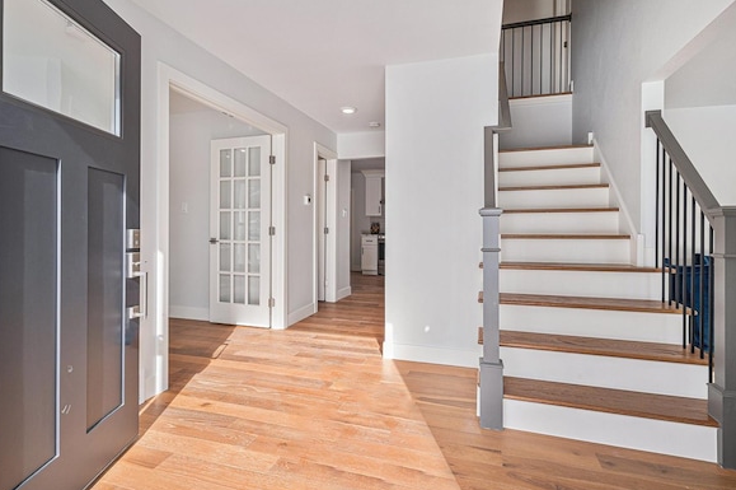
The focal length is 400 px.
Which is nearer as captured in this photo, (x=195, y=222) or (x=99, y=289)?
(x=99, y=289)

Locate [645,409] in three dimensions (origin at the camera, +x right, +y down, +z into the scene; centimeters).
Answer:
(131, 77, 193)

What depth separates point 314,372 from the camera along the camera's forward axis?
9.52ft

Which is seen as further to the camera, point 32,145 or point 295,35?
point 295,35

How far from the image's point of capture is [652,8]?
257 cm

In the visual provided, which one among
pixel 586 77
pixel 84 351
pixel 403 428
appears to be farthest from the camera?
pixel 586 77

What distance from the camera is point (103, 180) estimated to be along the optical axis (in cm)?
164

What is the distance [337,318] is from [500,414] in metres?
2.72

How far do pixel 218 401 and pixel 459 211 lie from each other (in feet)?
6.95

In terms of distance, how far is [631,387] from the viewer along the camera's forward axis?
83.8 inches

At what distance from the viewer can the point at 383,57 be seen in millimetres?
3012

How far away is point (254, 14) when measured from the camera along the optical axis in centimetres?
235

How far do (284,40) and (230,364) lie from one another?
238 centimetres

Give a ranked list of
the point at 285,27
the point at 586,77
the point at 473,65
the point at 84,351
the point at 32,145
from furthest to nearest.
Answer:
the point at 586,77 > the point at 473,65 > the point at 285,27 > the point at 84,351 > the point at 32,145

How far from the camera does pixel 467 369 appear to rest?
301 cm

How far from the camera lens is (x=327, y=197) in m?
5.55

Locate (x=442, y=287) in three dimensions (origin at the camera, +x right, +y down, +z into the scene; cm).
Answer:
(58, 33, 313)

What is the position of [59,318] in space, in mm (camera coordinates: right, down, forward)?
(-1111, 265, 1412)

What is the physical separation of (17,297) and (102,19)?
1.12 m

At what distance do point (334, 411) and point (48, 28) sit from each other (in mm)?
2174

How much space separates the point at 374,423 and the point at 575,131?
3878 mm

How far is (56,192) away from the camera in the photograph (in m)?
1.39
